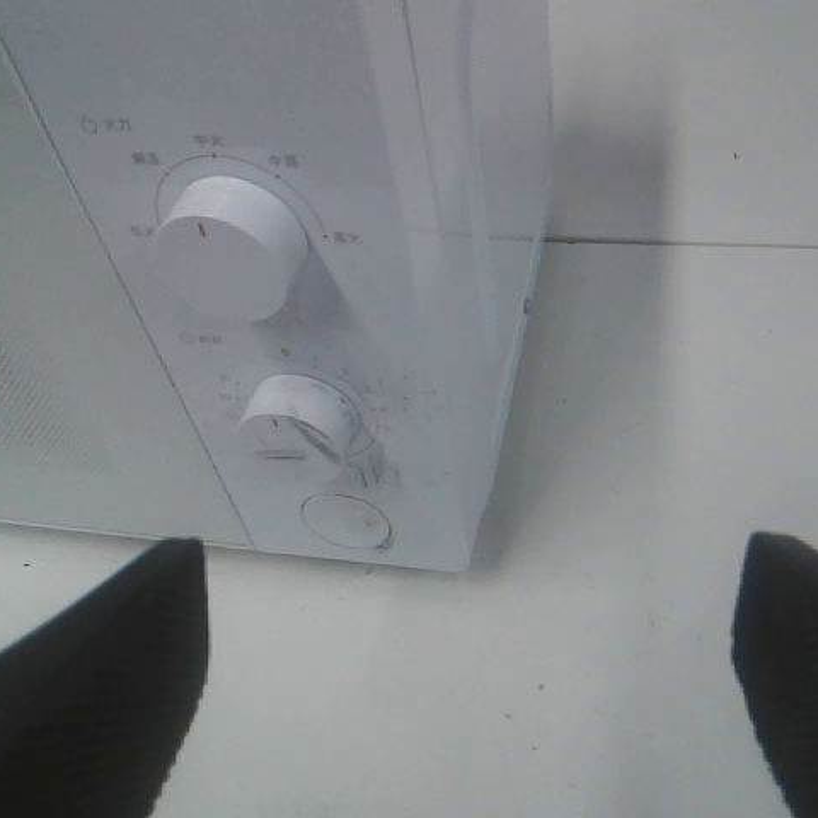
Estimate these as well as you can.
Q1. Looking at the image, how far left or right of the fingertips is the round button @ 230,246? No need to be exact. Reply in plain English.
A1. Taken left-right from the claw, the round button @ 230,246 is located 6 cm to the left.

Q2. How much more forward travel do the fingers need to be level with the round button @ 230,246? No need to be exact. Reply in plain English.
A2. The axial distance from the jaws to the round button @ 230,246 is 12 cm.

